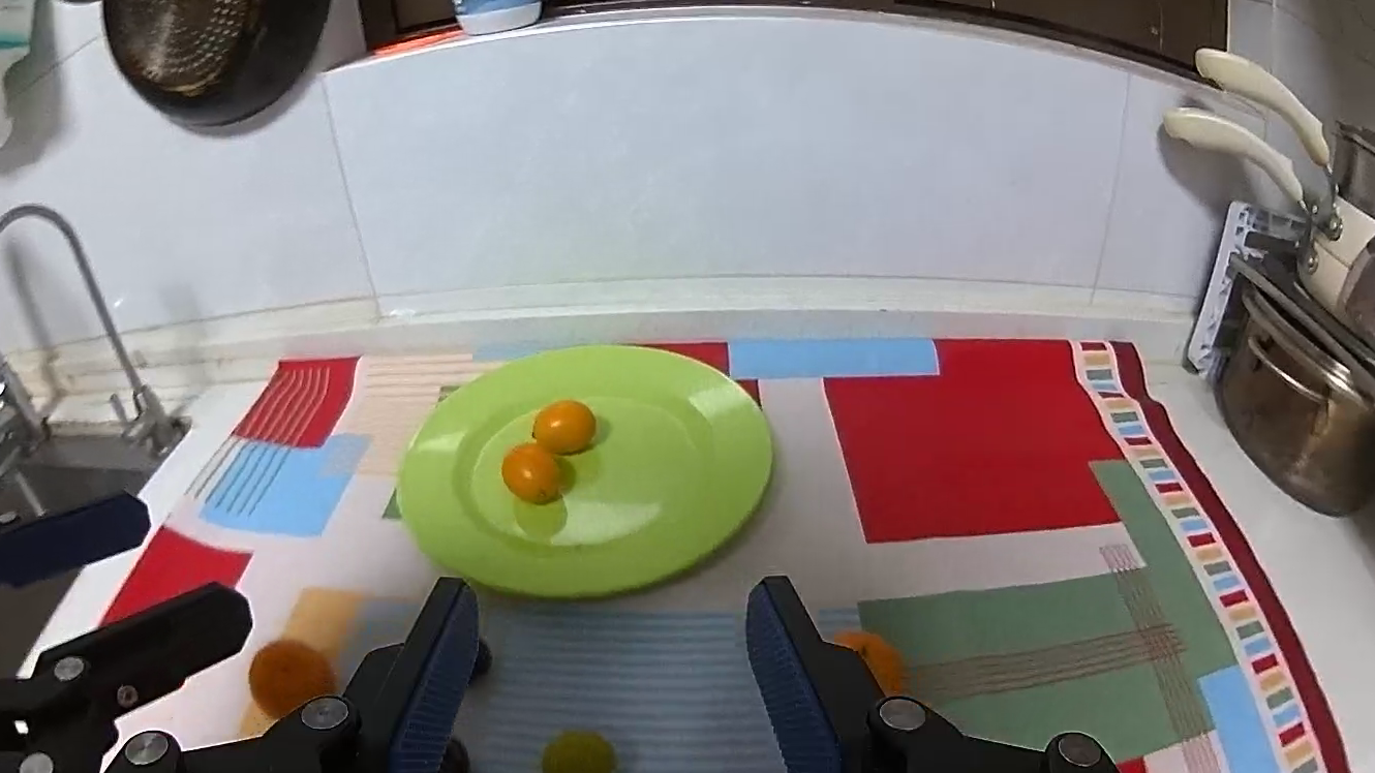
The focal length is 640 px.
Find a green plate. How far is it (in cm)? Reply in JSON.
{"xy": [674, 471], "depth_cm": 36.4}
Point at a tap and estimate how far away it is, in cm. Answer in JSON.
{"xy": [146, 424], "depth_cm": 44.9}
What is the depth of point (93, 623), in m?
0.281
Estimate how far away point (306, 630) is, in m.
0.298
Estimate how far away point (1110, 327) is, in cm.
40.1
